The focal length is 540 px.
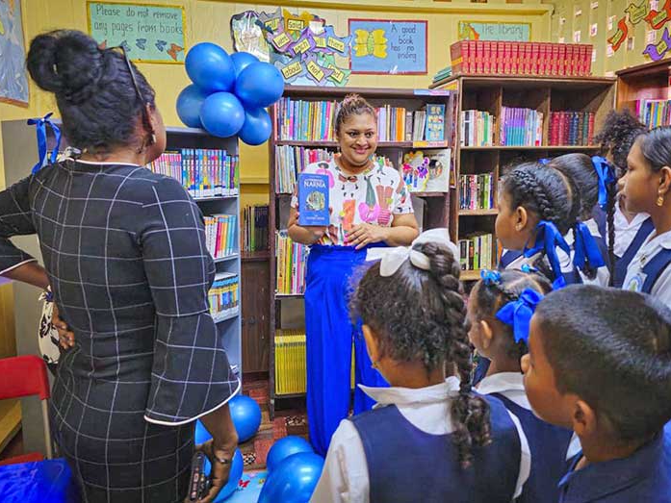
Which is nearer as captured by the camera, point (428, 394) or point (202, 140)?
point (428, 394)

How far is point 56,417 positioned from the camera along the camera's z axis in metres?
1.15

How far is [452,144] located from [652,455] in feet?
9.15

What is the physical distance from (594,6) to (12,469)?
4650 millimetres

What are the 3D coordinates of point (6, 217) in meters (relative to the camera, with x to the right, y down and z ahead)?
(-0.75, -0.08, 1.26)

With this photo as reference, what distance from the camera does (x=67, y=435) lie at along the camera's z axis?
1109 millimetres

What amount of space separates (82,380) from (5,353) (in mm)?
2294

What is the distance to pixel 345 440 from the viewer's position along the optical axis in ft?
2.96

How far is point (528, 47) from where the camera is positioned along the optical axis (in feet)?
11.5

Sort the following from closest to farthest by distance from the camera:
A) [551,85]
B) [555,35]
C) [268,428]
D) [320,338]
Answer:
[320,338] < [268,428] < [551,85] < [555,35]

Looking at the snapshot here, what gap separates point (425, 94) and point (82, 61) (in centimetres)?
257

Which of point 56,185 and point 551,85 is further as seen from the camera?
point 551,85

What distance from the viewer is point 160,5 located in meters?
3.93

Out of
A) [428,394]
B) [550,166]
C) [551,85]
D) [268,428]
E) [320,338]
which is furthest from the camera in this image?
[551,85]

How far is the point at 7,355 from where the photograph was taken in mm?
3004

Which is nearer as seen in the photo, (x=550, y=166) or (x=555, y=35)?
(x=550, y=166)

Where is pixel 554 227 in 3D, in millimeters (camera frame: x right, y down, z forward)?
(607, -67, 1475)

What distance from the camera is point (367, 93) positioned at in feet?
10.7

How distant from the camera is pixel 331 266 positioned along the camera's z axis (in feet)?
8.12

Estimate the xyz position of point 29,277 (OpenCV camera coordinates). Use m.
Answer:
(-0.75, 0.06, 1.35)

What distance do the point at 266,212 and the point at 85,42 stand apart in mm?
2762

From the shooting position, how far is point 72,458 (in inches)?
43.9

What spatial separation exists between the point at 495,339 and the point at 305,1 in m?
3.54
